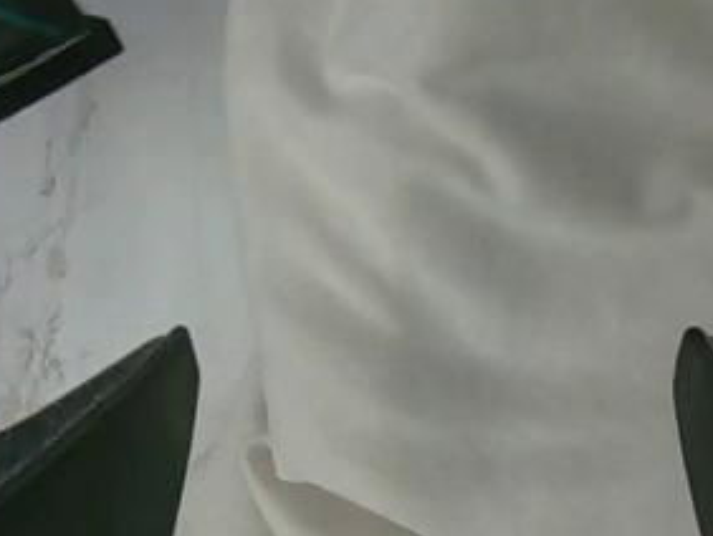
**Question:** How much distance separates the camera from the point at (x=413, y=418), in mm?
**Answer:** 216 mm

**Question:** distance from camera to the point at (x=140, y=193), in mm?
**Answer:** 362 mm

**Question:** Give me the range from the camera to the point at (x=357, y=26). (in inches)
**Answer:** 7.9 in

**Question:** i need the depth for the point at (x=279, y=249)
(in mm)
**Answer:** 233 mm

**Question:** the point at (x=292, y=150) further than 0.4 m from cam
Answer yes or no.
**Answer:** No

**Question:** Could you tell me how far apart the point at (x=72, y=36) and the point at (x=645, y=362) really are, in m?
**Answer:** 0.153 m

